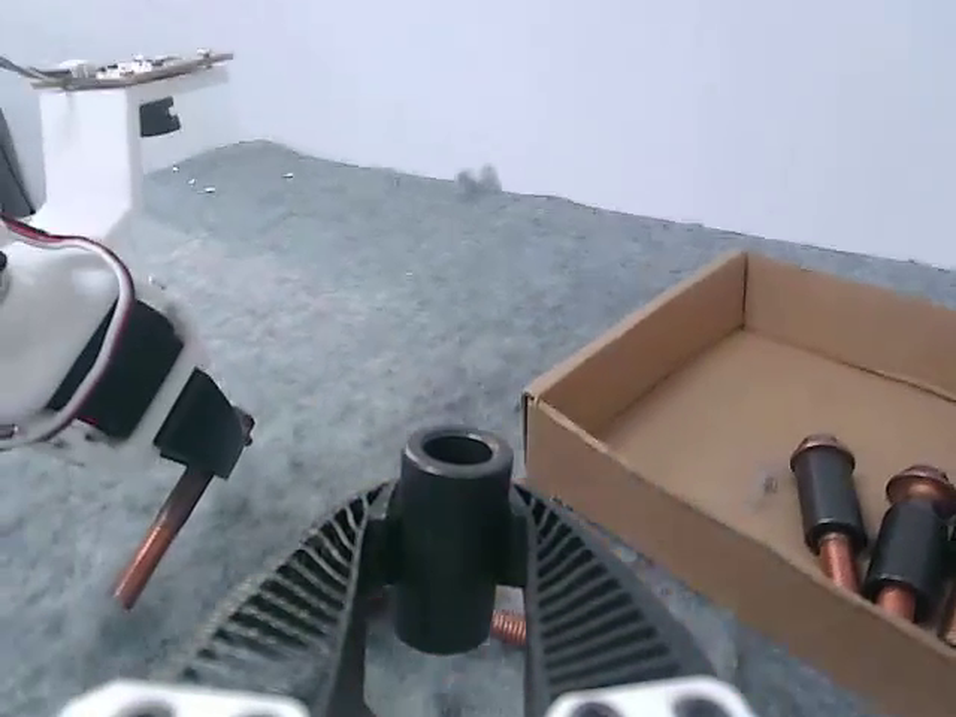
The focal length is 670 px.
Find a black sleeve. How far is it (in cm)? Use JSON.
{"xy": [448, 560], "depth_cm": 10.8}
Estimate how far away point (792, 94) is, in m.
0.392
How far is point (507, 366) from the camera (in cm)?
32.1
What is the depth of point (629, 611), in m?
0.086
